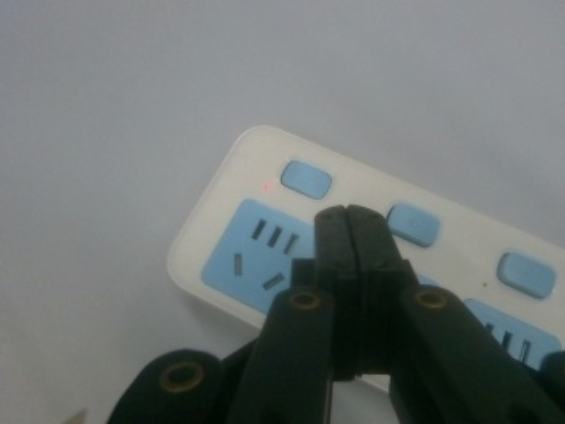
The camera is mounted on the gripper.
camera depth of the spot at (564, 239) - 16.1 cm
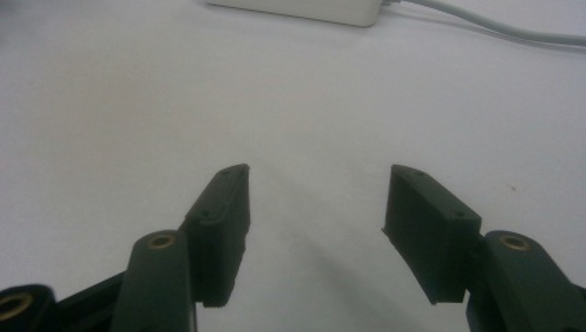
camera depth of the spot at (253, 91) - 21.4 cm
